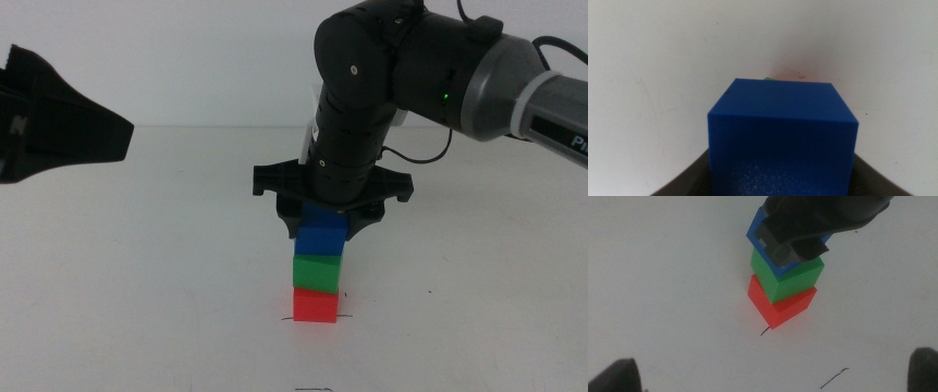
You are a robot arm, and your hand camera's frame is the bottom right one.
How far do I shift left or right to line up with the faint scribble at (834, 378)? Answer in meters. From here, 0.071 m right.
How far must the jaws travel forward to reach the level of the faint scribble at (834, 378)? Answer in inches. 11.3 in forward.
